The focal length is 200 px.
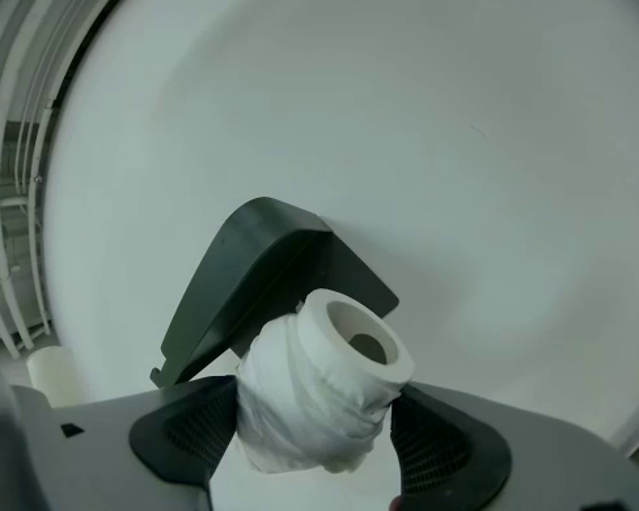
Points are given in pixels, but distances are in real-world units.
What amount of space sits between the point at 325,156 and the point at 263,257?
109 mm

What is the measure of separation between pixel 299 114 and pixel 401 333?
197mm

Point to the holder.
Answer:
(273, 281)

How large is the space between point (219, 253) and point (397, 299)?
0.430 feet

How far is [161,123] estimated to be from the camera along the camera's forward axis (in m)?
0.176

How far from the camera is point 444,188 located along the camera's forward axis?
0.130m

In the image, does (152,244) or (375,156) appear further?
(152,244)

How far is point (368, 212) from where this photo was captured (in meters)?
0.145

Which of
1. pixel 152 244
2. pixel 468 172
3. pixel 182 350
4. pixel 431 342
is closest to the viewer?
pixel 182 350

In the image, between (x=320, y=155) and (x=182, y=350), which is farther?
(x=320, y=155)

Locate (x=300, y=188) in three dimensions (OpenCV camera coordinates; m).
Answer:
(-0.015, -0.053, 0.152)

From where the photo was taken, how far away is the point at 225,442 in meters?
0.061

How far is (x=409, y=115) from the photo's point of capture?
0.127 meters

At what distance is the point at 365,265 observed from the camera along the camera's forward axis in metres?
0.151

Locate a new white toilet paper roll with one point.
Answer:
(325, 385)

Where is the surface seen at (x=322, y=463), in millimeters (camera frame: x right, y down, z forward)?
(2, 80, 53)

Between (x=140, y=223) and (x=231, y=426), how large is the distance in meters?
0.262

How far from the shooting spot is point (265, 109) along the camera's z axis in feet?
0.487

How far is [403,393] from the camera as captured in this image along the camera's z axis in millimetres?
62
